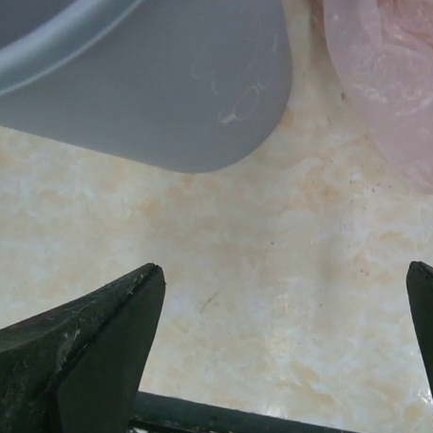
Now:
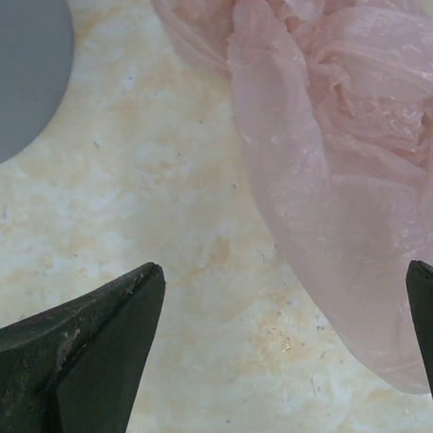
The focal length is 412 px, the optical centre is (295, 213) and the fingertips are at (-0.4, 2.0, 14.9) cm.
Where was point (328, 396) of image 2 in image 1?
[351, 232]
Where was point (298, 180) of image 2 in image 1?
[361, 43]
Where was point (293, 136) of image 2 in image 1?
[362, 16]
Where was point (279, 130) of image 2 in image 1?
[354, 9]
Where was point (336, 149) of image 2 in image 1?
[389, 33]
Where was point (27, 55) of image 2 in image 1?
out of view
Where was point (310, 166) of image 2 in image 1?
[370, 37]
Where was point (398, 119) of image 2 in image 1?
out of view
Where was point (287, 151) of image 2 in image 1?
[357, 25]
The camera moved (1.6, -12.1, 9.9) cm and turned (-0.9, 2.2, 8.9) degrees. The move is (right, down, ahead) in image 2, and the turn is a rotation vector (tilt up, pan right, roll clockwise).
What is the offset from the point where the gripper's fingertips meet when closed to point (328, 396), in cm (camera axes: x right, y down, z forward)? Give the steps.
In image 1: (351, 232)
Lens distortion: small
With the camera's turn undone = (351, 232) rotated by (0.9, -2.2, -8.9) degrees = (337, 218)
Shift in y = 218 − 396 = -178 px
Pixels from centre = 218 − 213 = 5 px
Depth = (focal length × move down − pixels from centre × move ahead) / shift = (412 × (-12.1) − 5 × 9.9) / (-178) = (-4985.2 − 49.5) / (-178) = -5034.7 / (-178) = 28.3 cm
Right of the camera = (x − centre x) × depth / focal length = (328 − 295) × 28.3 / 412 = 2.3 cm
Down from the camera = (y − centre y) × depth / focal length = (396 − 213) × 28.3 / 412 = 12.6 cm
Offset = (right, down, depth) − fingertips = (2.3, 12.6, 28.3) − (-0.4, 2.0, 14.9) = (2.7, 10.6, 13.4) cm
Would the fingertips close on that exact spot? no
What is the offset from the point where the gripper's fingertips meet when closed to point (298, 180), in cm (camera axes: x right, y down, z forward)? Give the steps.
In image 1: (361, 43)
Lens distortion: small
With the camera's turn undone = (361, 43) rotated by (0.9, -2.2, -8.9) degrees = (318, 29)
Shift in y = 29 − 180 = -151 px
Pixels from centre = 29 − 213 = -184 px
Depth = (focal length × move down − pixels from centre × move ahead) / shift = (412 × (-12.1) − (-184) × 9.9) / (-151) = (-4985.2 − (-1821.6)) / (-151) = -3163.6 / (-151) = 21.0 cm
Right of the camera = (x − centre x) × depth / focal length = (298 − 295) × 21.0 / 412 = 0.2 cm
Down from the camera = (y − centre y) × depth / focal length = (180 − 213) × 21.0 / 412 = -1.7 cm
Offset = (right, down, depth) − fingertips = (0.2, -1.7, 21.0) − (-0.4, 2.0, 14.9) = (0.6, -3.7, 6.1) cm
Would the fingertips close on that exact spot? no
